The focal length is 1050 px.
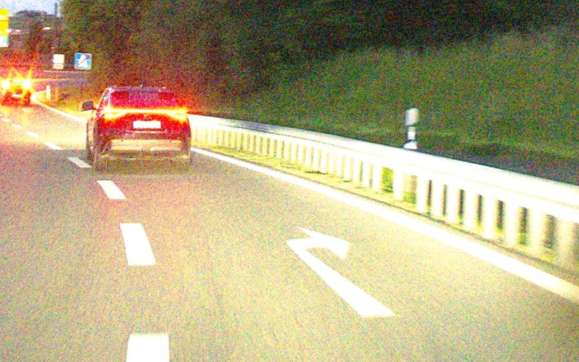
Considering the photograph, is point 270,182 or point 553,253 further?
point 270,182

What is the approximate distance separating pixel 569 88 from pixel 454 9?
20212 millimetres

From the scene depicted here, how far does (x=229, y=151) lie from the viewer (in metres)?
27.3

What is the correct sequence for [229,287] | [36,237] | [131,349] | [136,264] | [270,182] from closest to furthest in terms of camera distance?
[131,349] → [229,287] → [136,264] → [36,237] → [270,182]

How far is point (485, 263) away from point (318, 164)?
11698mm

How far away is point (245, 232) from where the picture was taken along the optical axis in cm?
1205

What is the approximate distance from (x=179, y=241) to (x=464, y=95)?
1017 centimetres

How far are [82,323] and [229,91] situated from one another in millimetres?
32935

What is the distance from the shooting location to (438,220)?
13.1m

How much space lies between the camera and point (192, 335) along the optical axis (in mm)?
6968

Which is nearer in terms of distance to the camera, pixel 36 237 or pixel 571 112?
pixel 36 237

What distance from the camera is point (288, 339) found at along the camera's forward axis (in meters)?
6.83

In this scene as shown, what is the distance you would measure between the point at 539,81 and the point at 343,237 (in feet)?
20.3

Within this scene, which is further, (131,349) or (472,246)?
(472,246)

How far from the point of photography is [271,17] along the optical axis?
115 feet

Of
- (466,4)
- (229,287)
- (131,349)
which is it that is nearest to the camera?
(131,349)

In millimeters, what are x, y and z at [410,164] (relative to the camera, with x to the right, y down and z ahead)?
(1687, -219, 14593)

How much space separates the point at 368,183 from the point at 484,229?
5.46 m

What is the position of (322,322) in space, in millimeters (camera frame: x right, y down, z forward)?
(229, 931, 7369)

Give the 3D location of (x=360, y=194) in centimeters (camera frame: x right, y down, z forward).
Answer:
(111, 20, 1636)

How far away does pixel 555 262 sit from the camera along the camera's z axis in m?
9.82

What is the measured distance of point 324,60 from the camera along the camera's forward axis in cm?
3499

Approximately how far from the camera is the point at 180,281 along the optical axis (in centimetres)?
898
